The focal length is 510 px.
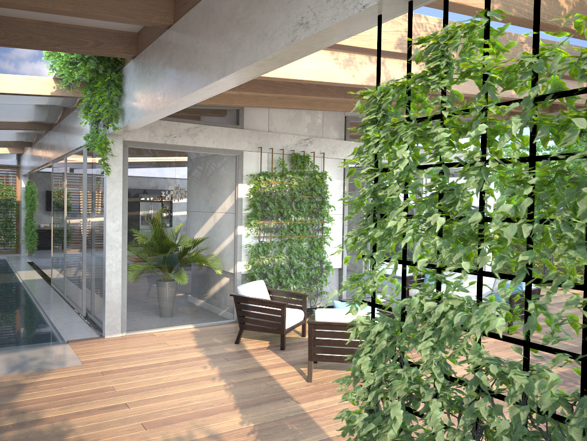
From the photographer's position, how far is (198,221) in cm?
752

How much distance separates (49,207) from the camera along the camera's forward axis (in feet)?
65.2

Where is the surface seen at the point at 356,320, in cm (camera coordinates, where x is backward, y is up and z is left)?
(-233, -46, -29)

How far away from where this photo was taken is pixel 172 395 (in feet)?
15.7

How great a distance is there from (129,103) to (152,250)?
7.36 ft

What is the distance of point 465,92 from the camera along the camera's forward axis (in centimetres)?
718

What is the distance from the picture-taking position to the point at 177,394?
189 inches

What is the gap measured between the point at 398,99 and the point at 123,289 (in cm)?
564

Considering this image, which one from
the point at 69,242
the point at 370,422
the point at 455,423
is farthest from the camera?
the point at 69,242

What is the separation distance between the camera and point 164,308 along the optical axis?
7278 millimetres

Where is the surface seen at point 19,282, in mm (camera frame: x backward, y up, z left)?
(-11997, -1454, 6460)

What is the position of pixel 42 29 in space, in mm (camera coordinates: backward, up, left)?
(-5085, 1906, 2514)

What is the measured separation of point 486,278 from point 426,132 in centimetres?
684

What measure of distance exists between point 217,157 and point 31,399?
4165mm

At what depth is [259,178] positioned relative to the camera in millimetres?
7909

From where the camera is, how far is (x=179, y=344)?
21.4 feet

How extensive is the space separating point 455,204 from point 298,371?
3.99 metres

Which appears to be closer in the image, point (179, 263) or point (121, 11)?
point (121, 11)

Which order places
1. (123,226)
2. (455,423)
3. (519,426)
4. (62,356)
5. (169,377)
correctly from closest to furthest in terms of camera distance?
(519,426)
(455,423)
(169,377)
(62,356)
(123,226)

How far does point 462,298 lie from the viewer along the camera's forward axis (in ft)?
6.60

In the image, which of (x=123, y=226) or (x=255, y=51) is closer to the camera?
(x=255, y=51)

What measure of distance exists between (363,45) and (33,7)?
8.88 feet

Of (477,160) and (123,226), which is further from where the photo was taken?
(123,226)
